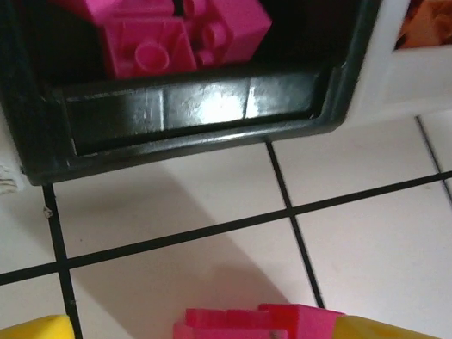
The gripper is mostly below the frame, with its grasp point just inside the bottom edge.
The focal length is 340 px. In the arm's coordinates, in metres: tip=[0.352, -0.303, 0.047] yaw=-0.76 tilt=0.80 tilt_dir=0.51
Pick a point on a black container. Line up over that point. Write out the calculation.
Black container: at (80, 124)
Going straight down, the gripper lands at: (188, 329)
Gap right in the picture ≈ -0.037 m
Gap up in the picture ≈ 0.058 m
Picture right, in the arm's axes = (cos(yaw), sin(yaw)) = (cos(-0.76), sin(-0.76)) = (0.725, -0.689)
Picture up, in the arm's axes = (-sin(yaw), cos(yaw)) = (0.689, 0.725)
Move = gap right × picture right + gap up × picture up = -0.037 × (0.725, -0.689) + 0.058 × (0.689, 0.725) = (0.013, 0.068) m
Target = tip + move = (0.352, -0.303) + (0.013, 0.068) = (0.365, -0.235) m
Distance to move = √(0.013² + 0.068²) = 0.069 m
Lined up before the move (within 0.02 m)? 0.069 ≥ 0.02, so no
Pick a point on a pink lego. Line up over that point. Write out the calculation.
Pink lego: at (143, 46)
Going straight down, the gripper lands at: (188, 329)
Gap right in the picture ≈ -0.019 m
Gap up in the picture ≈ 0.101 m
Picture right, in the arm's axes = (cos(yaw), sin(yaw)) = (cos(-0.76), sin(-0.76)) = (0.725, -0.689)
Picture up, in the arm's axes = (-sin(yaw), cos(yaw)) = (0.689, 0.725)
Move = gap right × picture right + gap up × picture up = -0.019 × (0.725, -0.689) + 0.101 × (0.689, 0.725) = (0.056, 0.086) m
Target = tip + move = (0.352, -0.303) + (0.056, 0.086) = (0.408, -0.217) m
Distance to move = √(0.056² + 0.086²) = 0.103 m
Lined up before the move (within 0.02 m)? 0.103 ≥ 0.02, so no
